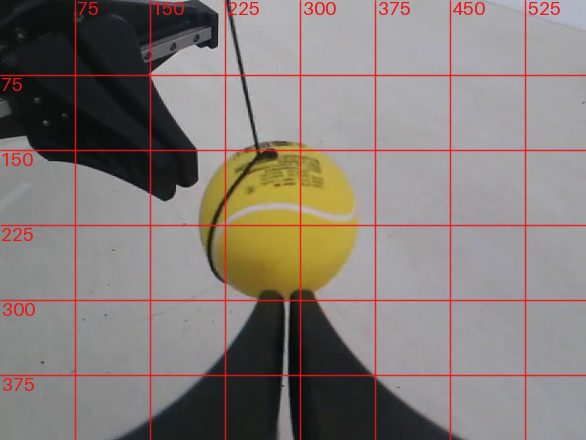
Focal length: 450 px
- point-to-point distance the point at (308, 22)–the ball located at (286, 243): 0.592 m.
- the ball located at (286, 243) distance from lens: 0.119 m.
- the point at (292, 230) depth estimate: 0.120 m.
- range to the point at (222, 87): 0.519 m.
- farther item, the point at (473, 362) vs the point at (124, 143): The point at (473, 362).
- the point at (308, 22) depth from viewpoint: 0.647 m.
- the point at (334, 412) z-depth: 0.065 m.
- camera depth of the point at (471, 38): 0.564 m.
